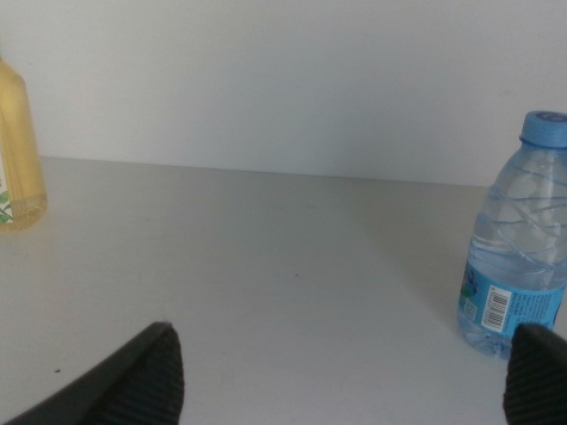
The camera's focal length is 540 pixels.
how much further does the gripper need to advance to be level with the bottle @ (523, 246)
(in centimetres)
20.7 centimetres
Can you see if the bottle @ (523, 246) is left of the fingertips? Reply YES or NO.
NO
